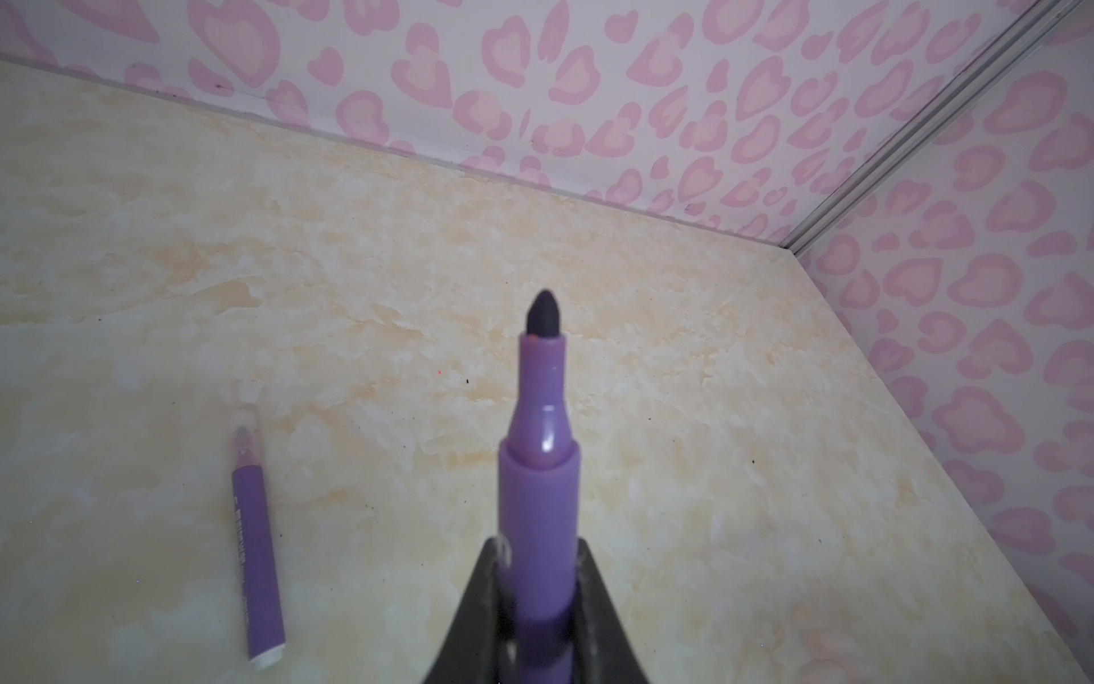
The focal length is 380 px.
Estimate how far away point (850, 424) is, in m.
0.504
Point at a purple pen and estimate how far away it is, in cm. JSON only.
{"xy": [537, 452], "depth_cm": 6.2}
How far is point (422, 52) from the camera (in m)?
0.418
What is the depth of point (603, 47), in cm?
44.7
